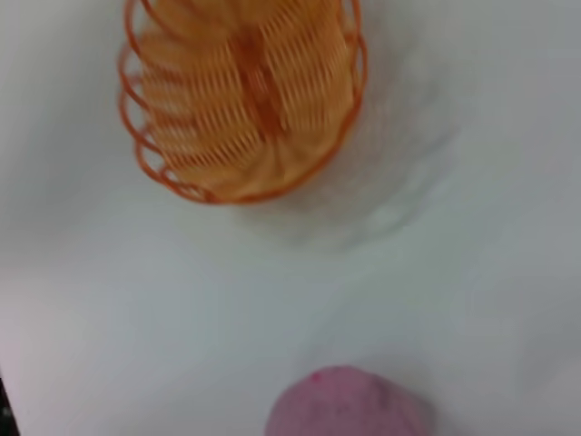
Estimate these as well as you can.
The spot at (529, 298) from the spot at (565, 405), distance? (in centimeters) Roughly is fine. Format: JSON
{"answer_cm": 4}

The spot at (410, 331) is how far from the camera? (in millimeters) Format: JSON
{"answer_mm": 246}

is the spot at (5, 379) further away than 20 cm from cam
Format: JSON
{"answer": true}

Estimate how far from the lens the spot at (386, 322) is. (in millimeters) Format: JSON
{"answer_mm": 250}

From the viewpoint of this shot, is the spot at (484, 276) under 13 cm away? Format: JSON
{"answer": false}

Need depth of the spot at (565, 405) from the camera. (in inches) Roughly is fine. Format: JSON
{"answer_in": 9}

